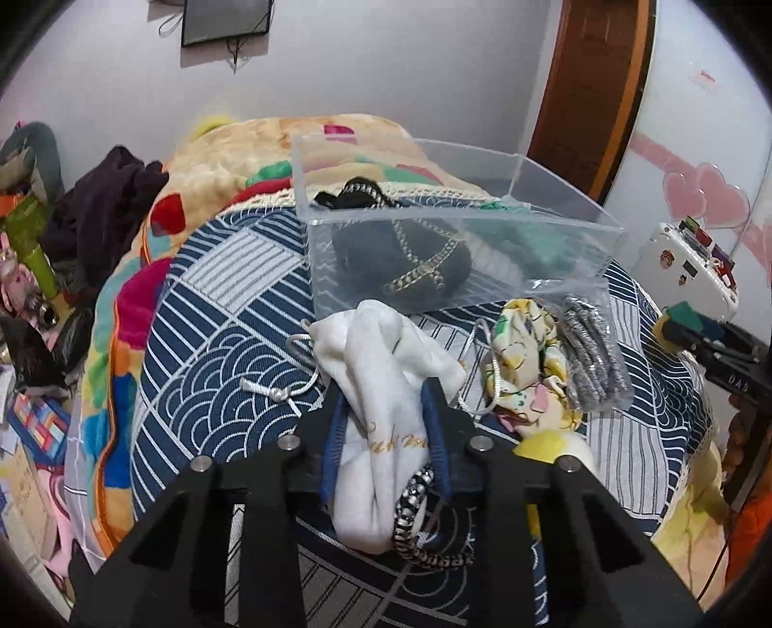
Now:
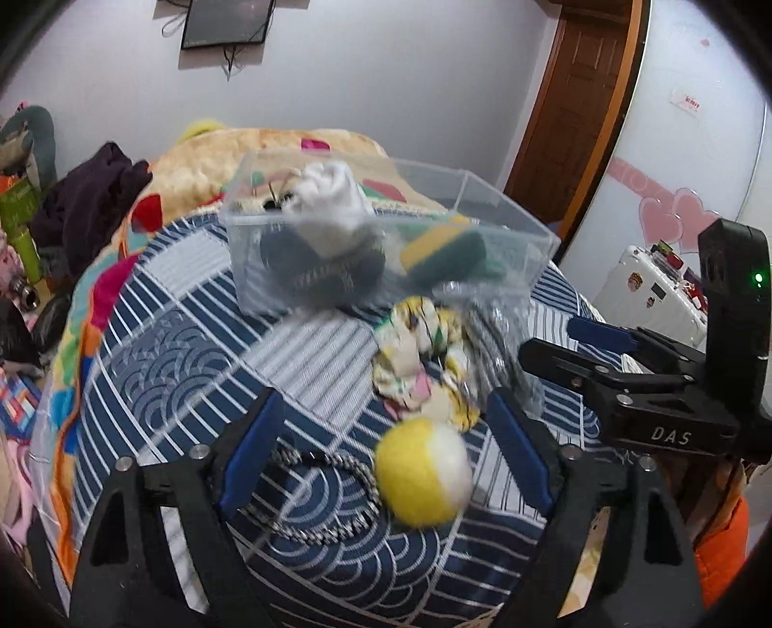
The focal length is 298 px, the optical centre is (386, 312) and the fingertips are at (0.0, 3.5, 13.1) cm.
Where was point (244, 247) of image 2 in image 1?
[325, 247]
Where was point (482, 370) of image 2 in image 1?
[582, 370]
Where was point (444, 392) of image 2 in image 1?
[557, 398]
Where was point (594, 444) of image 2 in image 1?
[667, 432]
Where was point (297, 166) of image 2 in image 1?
[339, 154]
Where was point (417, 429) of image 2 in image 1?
[546, 442]
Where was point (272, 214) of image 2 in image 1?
[360, 209]
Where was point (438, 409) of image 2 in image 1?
[552, 417]
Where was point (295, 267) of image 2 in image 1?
[383, 269]
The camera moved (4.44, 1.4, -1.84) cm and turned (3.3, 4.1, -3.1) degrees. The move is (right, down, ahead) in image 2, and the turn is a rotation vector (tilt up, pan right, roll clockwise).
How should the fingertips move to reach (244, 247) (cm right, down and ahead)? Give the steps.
Same point in image 1: (325, 247)
Lens distortion: too large to triangulate
Depth by eye ≈ 14.8 cm
Right of the camera ≈ -7.9 cm
Down from the camera ≈ -3.6 cm
From the fingertips = (right, down, depth) − fingertips = (-7.9, -3.6, 14.8) − (0.0, 3.5, 13.1) = (-7.9, -7.1, 1.7) cm
Between the fingers? no
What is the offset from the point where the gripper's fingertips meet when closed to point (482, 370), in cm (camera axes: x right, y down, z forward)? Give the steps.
Same point in image 1: (582, 370)
Lens distortion: too large to triangulate
Depth by eye ≈ 16.5 cm
Right of the camera ≈ 5.6 cm
Down from the camera ≈ 3.3 cm
From the fingertips = (right, down, depth) − fingertips = (5.6, 3.3, 16.5) − (0.0, 3.5, 13.1) = (5.6, -0.2, 3.4) cm
Between the fingers? no
